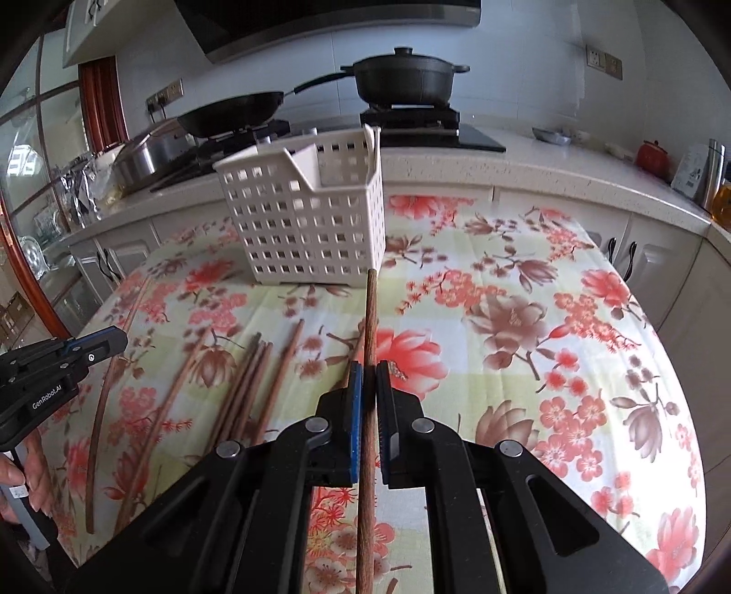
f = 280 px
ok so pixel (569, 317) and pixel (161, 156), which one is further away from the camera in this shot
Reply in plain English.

Pixel (161, 156) is the more distant one.

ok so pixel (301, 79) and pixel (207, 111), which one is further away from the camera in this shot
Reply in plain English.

Pixel (301, 79) is the more distant one.

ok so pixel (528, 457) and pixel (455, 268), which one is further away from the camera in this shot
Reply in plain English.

Pixel (455, 268) is the more distant one.

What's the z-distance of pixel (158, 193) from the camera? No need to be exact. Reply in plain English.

That's 484 mm.

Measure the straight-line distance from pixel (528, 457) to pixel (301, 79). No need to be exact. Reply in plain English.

1091 mm

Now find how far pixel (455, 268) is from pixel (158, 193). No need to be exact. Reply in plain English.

Straight line: 645 mm.

